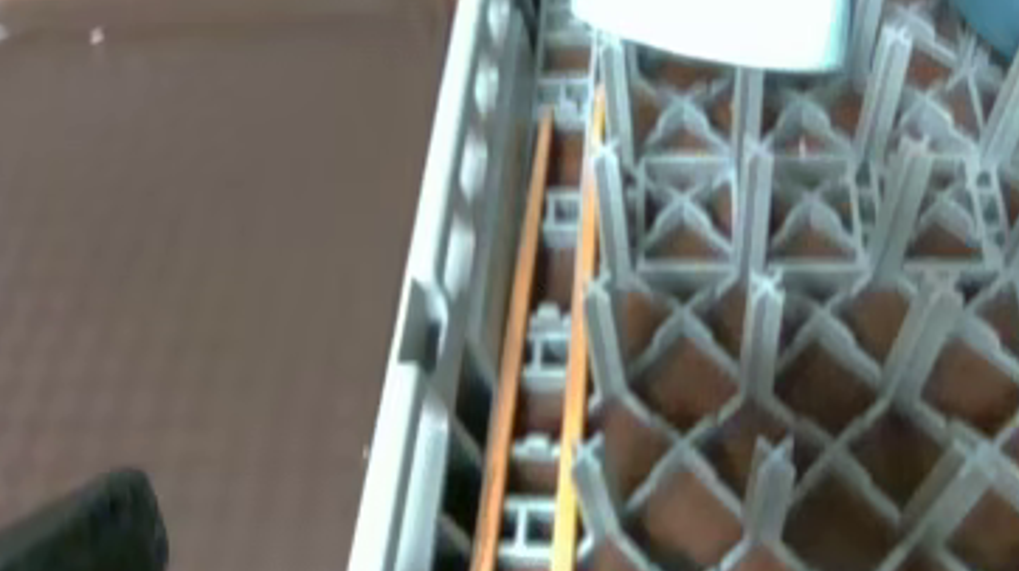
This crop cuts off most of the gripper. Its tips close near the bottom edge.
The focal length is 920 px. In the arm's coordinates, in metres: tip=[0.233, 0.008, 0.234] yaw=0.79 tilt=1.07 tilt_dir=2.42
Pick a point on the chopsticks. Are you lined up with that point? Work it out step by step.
Chopsticks: pixel (505, 412)
Where the gripper would land if it went straight down: below the picture
Offset right in the picture ≈ -0.060 m
Offset up in the picture ≈ 0.117 m
Picture right, in the arm's axes = (cos(yaw), sin(yaw)) = (cos(0.79), sin(0.79)) = (0.704, 0.710)
Picture up, in the arm's axes = (-sin(yaw), cos(yaw)) = (-0.710, 0.704)
Move = offset right × picture right + offset up × picture up = -0.060 × (0.704, 0.710) + 0.117 × (-0.710, 0.704) = (-0.125, 0.040) m
Target = tip + move = (0.233, 0.008) + (-0.125, 0.040) = (0.108, 0.048) m
Distance to move = √((-0.125)² + 0.040²) = 0.131 m
Lined up (within 0.02 m)? 0.131 ≥ 0.02, so no
